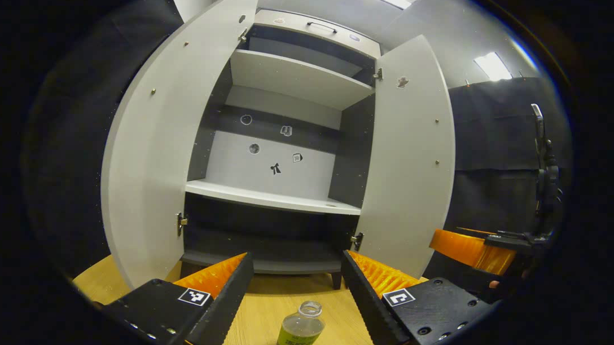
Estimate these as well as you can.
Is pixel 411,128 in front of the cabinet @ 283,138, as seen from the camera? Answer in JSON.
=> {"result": true}
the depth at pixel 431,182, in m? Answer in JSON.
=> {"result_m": 0.283}
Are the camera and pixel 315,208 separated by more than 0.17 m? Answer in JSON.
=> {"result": true}
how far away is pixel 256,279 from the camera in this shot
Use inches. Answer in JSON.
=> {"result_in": 18.5}
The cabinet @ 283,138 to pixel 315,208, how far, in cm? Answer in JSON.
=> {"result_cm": 34.7}
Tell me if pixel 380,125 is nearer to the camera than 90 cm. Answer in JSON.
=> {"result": true}
